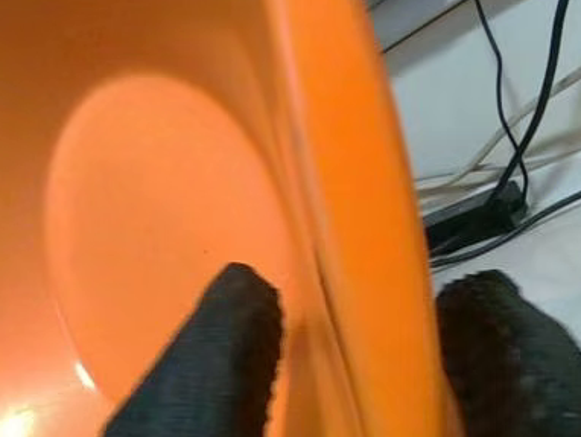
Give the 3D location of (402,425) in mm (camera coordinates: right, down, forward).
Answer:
(11, 20, 58)

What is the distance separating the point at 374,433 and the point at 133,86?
118 mm

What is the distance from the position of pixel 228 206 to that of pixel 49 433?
3.75 inches

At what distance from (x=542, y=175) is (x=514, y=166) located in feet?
0.217

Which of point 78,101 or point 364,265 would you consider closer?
point 364,265

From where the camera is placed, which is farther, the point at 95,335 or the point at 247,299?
the point at 95,335

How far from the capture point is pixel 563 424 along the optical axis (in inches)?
2.41

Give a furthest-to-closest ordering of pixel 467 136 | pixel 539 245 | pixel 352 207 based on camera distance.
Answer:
1. pixel 467 136
2. pixel 539 245
3. pixel 352 207

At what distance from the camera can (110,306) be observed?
0.568 ft

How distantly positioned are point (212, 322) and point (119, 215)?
0.305ft

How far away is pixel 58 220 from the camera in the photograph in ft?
0.588

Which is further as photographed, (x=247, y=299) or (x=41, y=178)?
(x=41, y=178)

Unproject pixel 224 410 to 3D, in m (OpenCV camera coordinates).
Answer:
(-0.007, 0.021, 0.066)

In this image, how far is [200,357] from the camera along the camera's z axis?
0.235 ft

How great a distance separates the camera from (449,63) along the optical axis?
1.883 feet

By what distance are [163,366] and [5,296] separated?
5.34 inches

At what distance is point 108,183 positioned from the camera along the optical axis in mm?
165

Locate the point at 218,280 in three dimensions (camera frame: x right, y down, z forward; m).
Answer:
(-0.011, 0.010, 0.095)

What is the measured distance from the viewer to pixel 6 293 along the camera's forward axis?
18.6 centimetres

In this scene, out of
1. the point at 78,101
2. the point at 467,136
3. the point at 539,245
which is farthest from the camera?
the point at 467,136

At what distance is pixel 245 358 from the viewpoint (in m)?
0.075

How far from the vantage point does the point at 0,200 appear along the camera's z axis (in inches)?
7.17

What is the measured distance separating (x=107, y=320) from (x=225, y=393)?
11.6cm
